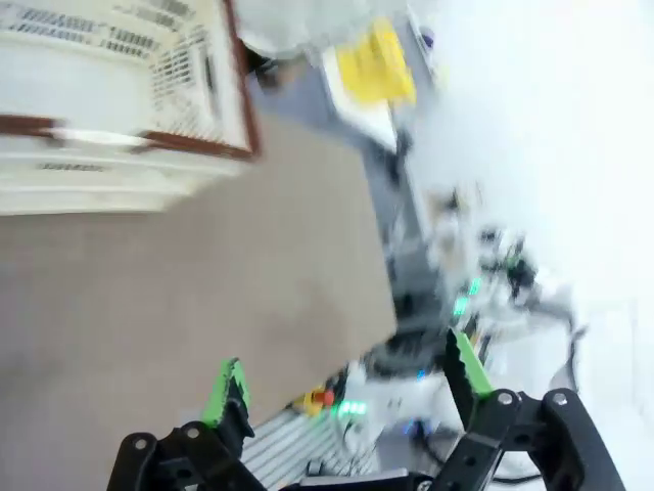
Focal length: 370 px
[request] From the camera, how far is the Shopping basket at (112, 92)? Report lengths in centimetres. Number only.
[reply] 44.9
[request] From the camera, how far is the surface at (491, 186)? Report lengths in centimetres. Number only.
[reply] 353.9
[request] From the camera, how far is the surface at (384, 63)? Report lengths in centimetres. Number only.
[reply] 116.0
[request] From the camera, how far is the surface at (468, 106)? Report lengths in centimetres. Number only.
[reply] 348.7
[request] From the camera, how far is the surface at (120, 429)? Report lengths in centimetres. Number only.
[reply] 37.4
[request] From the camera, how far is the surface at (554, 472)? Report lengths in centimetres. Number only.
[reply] 8.0
